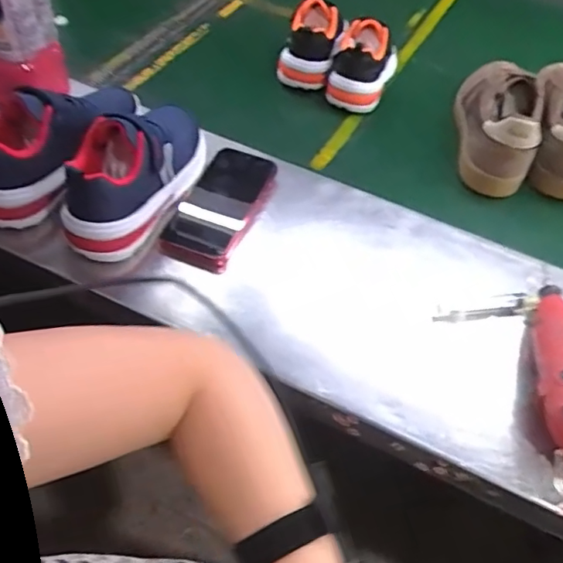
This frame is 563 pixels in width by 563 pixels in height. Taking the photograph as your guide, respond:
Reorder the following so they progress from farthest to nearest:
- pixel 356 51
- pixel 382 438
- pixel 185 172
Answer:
pixel 356 51 → pixel 185 172 → pixel 382 438

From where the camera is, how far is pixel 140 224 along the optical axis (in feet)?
1.789

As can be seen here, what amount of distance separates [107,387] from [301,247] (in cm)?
36.9

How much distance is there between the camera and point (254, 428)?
0.371 metres

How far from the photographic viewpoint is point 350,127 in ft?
2.567

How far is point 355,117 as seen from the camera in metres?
0.793

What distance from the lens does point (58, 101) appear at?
0.563 m

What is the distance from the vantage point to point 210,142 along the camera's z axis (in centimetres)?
67.2

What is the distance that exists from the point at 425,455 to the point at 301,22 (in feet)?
1.995

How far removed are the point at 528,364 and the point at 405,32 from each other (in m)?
0.665

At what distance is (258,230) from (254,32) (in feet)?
1.239

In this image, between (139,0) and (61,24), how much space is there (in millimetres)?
206

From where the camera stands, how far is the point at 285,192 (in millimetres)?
640

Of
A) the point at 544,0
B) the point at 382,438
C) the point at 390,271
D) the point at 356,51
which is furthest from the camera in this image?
the point at 544,0

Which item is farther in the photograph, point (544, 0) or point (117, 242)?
point (544, 0)

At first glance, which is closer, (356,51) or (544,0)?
(356,51)

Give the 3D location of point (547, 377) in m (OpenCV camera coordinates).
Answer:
(0.230, 0.083, 0.479)

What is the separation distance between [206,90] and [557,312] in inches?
22.67

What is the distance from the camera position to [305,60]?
0.780 meters

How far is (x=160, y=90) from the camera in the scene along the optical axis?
0.806 meters

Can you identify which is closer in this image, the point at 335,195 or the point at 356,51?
the point at 335,195

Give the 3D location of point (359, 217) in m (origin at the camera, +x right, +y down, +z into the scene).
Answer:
(0.089, -0.073, 0.631)

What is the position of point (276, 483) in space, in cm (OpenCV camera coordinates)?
(-0.3, 13.7, 37.5)
